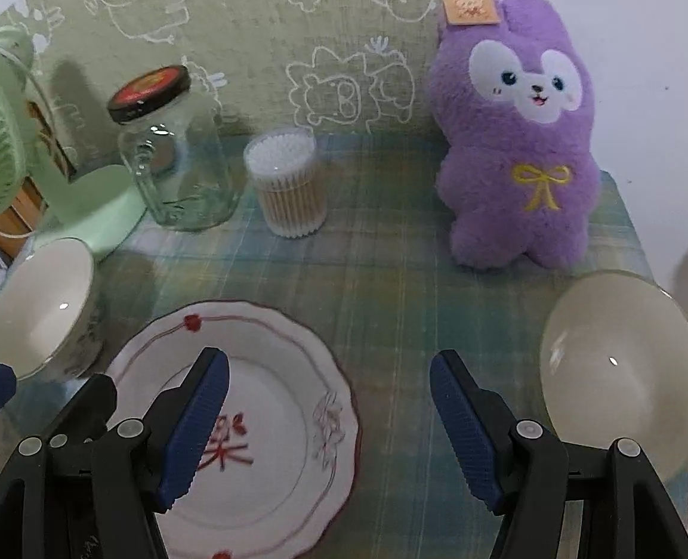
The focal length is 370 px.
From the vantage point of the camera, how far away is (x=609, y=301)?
0.173 metres

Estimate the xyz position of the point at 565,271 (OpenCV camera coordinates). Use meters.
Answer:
(0.178, -0.005, 0.257)

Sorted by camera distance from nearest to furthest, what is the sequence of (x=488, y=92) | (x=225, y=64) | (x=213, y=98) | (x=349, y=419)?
(x=349, y=419)
(x=488, y=92)
(x=225, y=64)
(x=213, y=98)

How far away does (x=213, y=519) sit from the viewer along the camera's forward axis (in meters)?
0.177

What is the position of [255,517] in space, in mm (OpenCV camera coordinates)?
(-50, 141, 180)

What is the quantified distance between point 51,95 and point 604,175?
70.3cm

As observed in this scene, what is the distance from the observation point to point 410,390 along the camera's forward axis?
0.733 ft

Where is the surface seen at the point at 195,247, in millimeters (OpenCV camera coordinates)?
(-134, -28, 312)

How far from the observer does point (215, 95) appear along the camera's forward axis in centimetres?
34.2

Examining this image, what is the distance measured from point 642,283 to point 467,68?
0.182 metres

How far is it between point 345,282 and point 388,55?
0.689ft

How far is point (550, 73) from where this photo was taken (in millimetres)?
199

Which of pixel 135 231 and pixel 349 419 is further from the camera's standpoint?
pixel 135 231

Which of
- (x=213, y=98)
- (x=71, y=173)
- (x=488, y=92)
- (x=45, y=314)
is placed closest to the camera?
(x=488, y=92)

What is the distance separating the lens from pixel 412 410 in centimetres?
21.5

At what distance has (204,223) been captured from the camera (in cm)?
31.4

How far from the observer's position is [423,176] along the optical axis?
33.3 cm

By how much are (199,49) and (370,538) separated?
429 mm

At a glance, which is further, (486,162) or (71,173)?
(71,173)

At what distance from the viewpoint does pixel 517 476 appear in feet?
0.218

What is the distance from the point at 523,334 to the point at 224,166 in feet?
0.921

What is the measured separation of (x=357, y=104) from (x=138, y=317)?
0.938 feet

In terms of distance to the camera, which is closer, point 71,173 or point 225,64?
point 225,64
